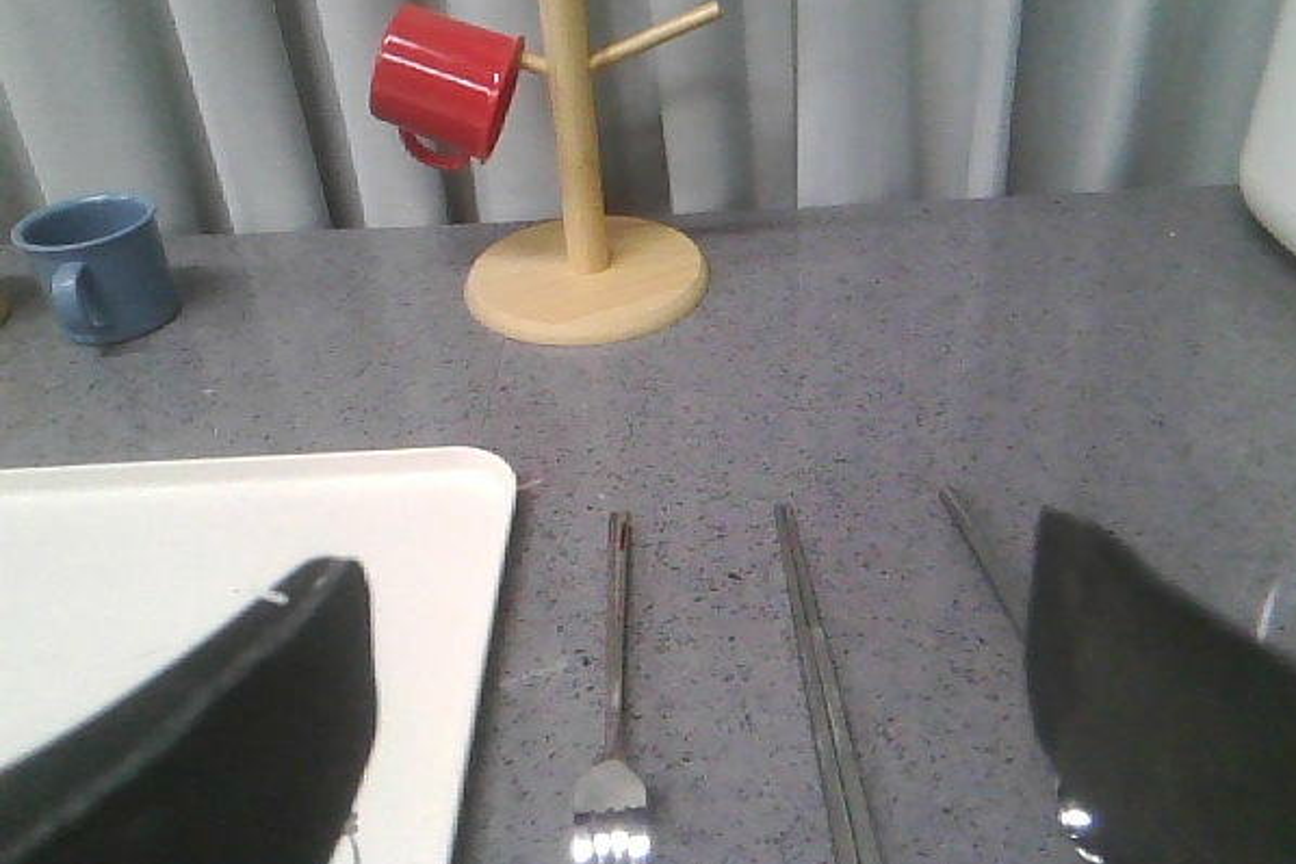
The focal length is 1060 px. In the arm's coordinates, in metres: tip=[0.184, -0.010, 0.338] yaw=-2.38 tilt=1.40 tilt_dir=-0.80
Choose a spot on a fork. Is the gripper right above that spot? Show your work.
Fork: at (610, 845)
Going straight down, the gripper lands: below the image
Offset right in the image ≈ -0.050 m
Offset up in the image ≈ 0.129 m
Image right, in the arm's axes = (cos(yaw), sin(yaw)) = (cos(-2.38), sin(-2.38)) = (-0.724, -0.690)
Image up, in the arm's axes = (-sin(yaw), cos(yaw)) = (0.690, -0.724)
Move = offset right * image right + offset up * image up = -0.050 * (-0.724, -0.690) + 0.129 * (0.690, -0.724) = (0.125, -0.059) m
Goal = tip + move = (0.184, -0.010) + (0.125, -0.059) = (0.309, -0.069) m
Length of the move = sqrt(0.125^2 + (-0.059)^2) = 0.138 m
Lined up (within 0.02 m)? 0.138 >= 0.02, so no
